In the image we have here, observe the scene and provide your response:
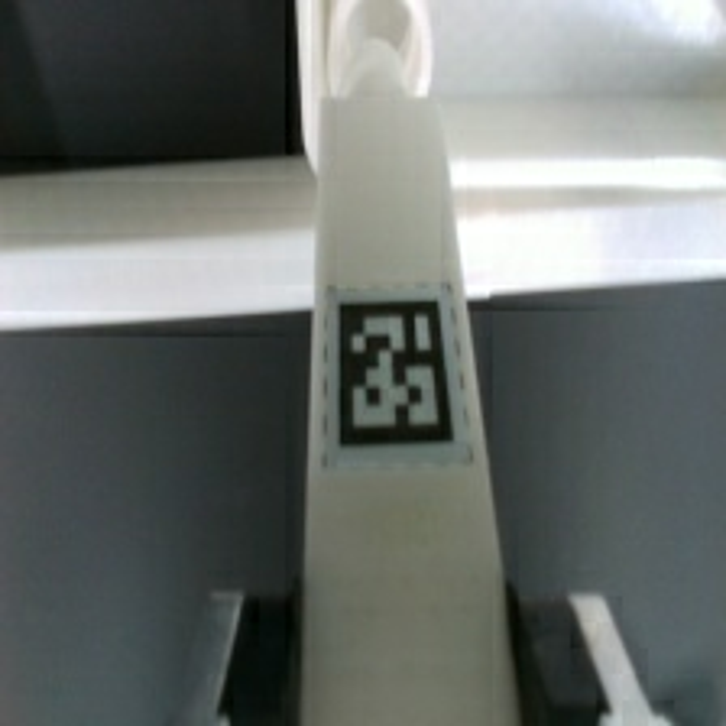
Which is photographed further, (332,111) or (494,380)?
(494,380)

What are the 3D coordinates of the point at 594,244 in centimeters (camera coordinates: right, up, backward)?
(8.3, 2.3, -18.8)

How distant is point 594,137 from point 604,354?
84 millimetres

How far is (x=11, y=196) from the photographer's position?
0.655 ft

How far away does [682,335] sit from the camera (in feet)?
0.804

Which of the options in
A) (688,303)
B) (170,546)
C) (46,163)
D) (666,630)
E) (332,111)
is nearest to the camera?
(332,111)

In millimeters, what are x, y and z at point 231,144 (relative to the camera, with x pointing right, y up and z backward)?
(-54, 47, -203)

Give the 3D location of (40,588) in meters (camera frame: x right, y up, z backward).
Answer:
(-0.202, -0.080, -0.317)

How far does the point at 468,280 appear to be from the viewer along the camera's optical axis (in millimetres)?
194

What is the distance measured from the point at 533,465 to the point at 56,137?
0.240 metres

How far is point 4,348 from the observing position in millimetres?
244

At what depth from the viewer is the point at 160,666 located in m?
0.352

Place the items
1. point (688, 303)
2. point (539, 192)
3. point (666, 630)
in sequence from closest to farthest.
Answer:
point (539, 192) → point (688, 303) → point (666, 630)

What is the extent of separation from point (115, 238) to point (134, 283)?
0.011 meters

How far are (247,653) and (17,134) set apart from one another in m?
0.189

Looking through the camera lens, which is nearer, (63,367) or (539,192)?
(539,192)

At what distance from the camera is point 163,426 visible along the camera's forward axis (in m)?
0.264

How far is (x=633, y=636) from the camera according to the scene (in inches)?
13.68

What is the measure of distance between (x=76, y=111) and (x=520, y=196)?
0.550ft

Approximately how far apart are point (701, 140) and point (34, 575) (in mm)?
366

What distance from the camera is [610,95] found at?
0.196m

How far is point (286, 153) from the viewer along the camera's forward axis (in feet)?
0.671

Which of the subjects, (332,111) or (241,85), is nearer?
(332,111)
